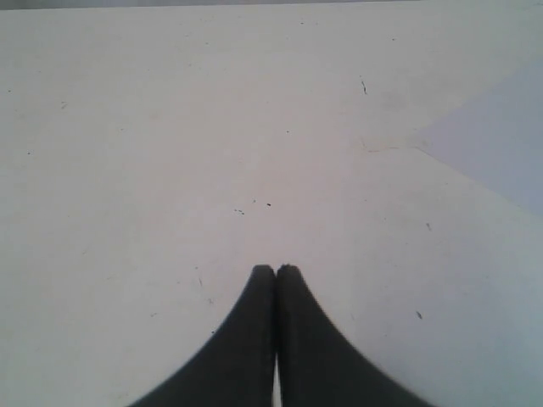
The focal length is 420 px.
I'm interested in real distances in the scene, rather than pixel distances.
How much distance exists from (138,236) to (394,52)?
38.5cm

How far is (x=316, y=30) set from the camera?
0.58 m

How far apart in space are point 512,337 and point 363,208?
128mm

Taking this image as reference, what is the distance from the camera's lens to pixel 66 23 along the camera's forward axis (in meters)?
0.62

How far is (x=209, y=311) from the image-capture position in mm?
266

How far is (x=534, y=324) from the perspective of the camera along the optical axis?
249 mm

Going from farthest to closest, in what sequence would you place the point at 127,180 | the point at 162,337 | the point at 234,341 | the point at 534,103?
the point at 534,103, the point at 127,180, the point at 162,337, the point at 234,341

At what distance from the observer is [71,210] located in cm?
33.7

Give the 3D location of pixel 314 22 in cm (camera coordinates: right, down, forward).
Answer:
(6.3, -23.1, 59.7)

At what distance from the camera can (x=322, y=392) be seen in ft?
0.20

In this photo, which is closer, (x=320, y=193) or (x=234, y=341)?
(x=234, y=341)

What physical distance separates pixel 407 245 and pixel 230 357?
9.78 inches

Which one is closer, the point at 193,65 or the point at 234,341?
the point at 234,341

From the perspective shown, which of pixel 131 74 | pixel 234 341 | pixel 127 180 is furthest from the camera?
pixel 131 74

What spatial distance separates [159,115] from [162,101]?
2.9 cm

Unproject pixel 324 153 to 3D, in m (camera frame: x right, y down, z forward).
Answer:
(0.050, -0.028, 0.381)

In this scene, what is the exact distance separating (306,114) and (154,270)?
0.735ft

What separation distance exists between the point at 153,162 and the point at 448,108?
297mm

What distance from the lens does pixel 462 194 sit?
0.34 m

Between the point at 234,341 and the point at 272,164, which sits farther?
the point at 272,164

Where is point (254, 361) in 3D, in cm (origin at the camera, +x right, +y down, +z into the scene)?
(-0.3, 3.0, 7.1)

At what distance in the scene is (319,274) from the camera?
281 mm

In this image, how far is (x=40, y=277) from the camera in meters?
0.29
